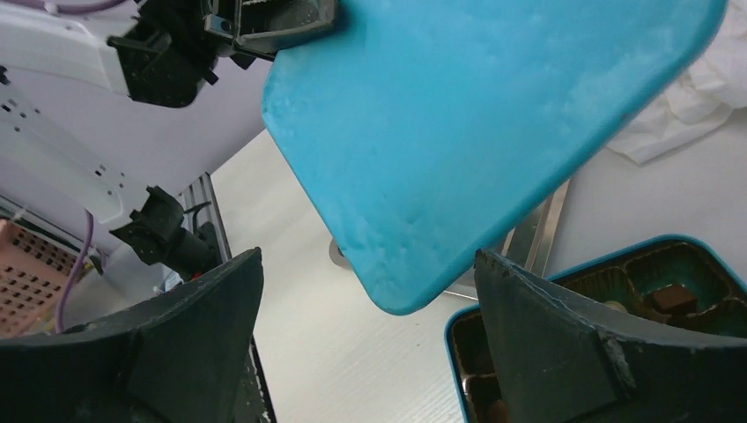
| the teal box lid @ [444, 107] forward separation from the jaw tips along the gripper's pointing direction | 61 millimetres |
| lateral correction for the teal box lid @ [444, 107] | right |
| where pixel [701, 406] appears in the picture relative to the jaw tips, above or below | below |
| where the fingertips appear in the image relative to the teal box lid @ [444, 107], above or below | below |
